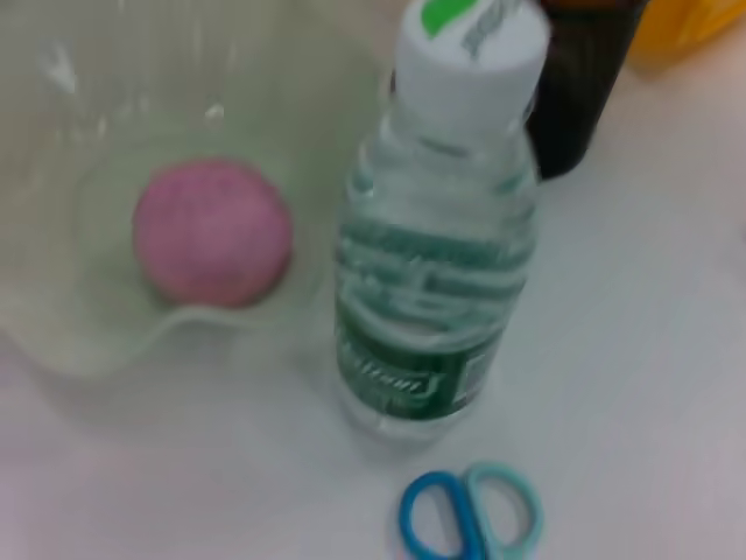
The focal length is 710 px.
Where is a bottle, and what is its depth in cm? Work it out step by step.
Location: (437, 233)
Opposite edges: (341, 210), (533, 224)
Apparent size = sqrt((533 - 341)^2 + (224 - 210)^2) = 193 px
Actual size: about 5.4 cm
Depth = focal length * actual size / apparent size = 710 * 5.4 / 193 = 19.9 cm
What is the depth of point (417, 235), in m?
0.19
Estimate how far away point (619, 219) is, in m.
0.36
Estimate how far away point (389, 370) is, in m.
0.23
